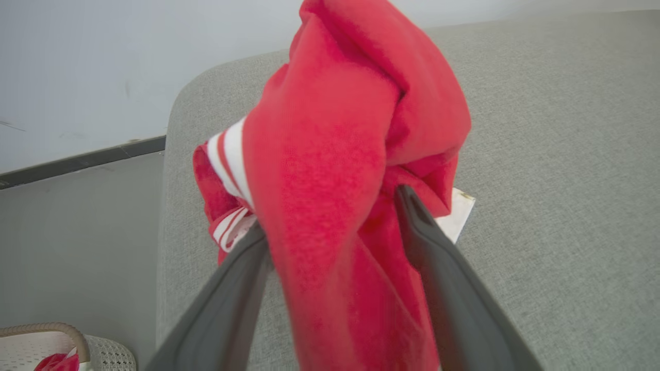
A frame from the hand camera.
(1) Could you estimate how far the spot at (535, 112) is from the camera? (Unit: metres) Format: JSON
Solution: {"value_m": 0.249}
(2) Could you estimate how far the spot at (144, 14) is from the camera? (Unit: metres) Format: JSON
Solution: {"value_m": 0.452}
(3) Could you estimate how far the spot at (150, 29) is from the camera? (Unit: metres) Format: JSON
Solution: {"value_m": 0.476}
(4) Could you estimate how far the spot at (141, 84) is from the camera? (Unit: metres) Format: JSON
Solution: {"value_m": 0.555}
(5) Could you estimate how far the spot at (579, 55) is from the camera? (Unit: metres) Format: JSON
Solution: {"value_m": 0.303}
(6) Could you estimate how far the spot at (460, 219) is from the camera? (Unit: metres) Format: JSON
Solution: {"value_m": 0.191}
